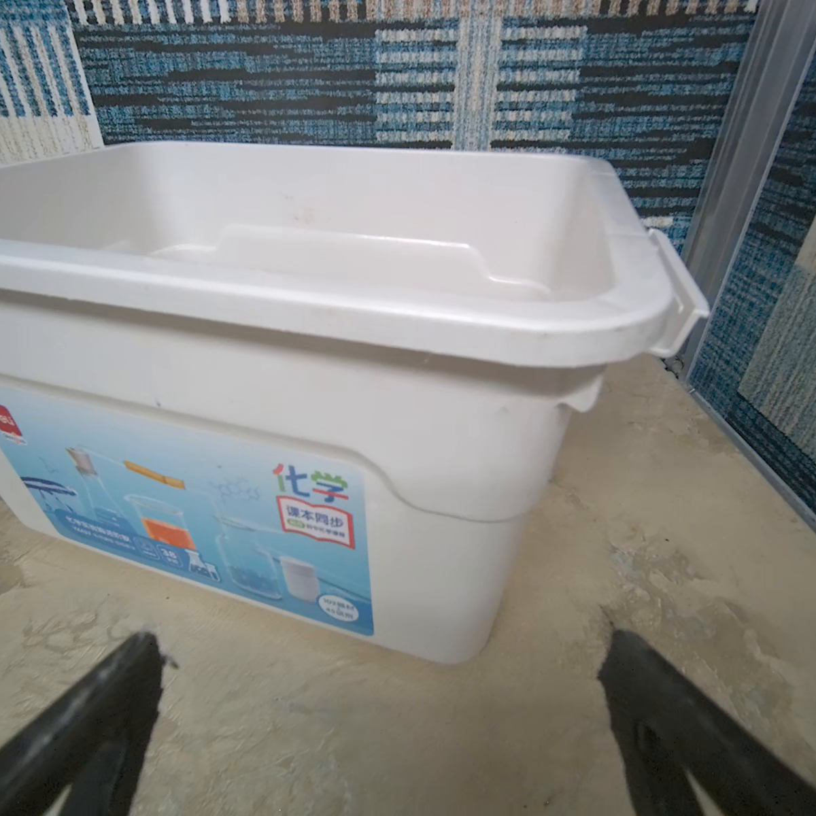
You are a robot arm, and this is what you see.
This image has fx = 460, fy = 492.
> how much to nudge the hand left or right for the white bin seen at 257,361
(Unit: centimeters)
left by 3.3 centimeters
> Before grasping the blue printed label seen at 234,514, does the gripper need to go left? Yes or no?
yes
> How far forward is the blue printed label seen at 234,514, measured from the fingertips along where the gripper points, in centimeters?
8.0 centimeters
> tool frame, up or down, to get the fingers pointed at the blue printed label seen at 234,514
down
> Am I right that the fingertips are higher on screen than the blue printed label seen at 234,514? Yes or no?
no
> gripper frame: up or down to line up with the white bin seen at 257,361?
up
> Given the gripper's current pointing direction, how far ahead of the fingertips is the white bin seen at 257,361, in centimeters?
5.7 centimeters
